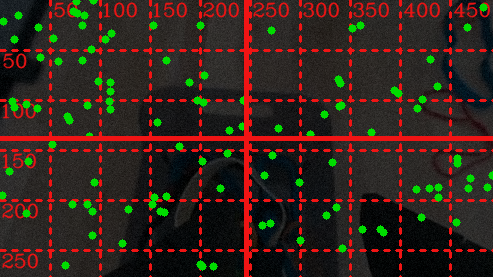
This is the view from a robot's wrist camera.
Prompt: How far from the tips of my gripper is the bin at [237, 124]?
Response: It's 19.7 centimeters.

